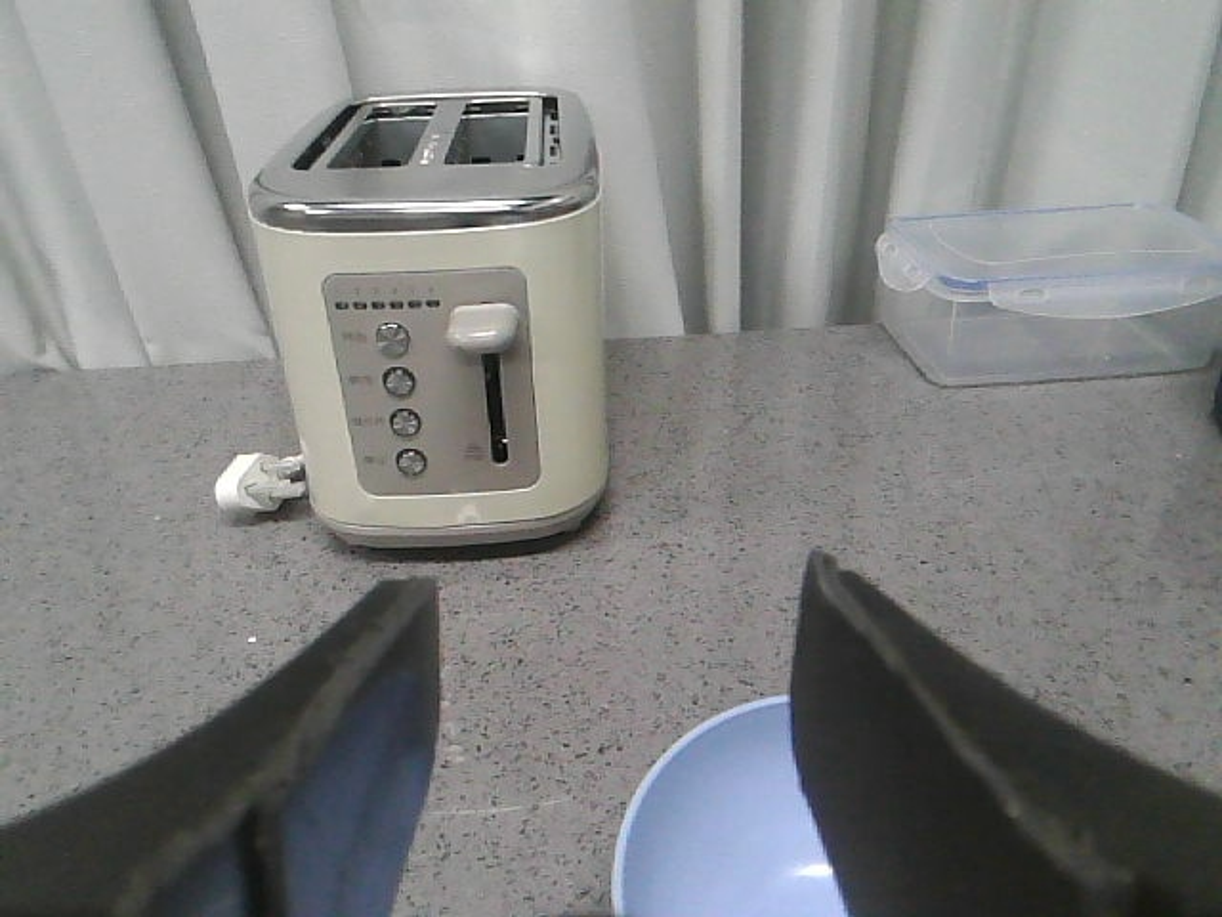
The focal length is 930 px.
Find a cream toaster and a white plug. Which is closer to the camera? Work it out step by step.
Cream toaster: pixel (447, 325), depth ≈ 39.2 cm
White plug: pixel (249, 482), depth ≈ 48.5 cm
Depths: 39.2 < 48.5
Answer: cream toaster
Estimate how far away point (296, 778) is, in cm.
7.3
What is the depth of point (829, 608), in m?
0.104
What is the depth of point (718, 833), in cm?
29.9
